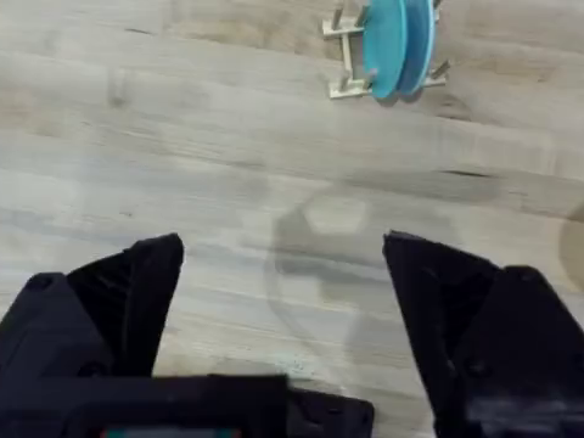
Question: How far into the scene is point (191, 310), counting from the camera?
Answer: The depth is 52.1 centimetres.

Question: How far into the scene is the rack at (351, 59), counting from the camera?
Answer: The depth is 49.8 centimetres.

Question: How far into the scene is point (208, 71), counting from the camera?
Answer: The depth is 50.5 centimetres.

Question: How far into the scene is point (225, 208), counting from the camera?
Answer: The depth is 51.3 centimetres.

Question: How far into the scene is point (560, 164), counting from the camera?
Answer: The depth is 50.2 centimetres.

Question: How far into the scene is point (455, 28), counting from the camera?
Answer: The depth is 49.7 centimetres.

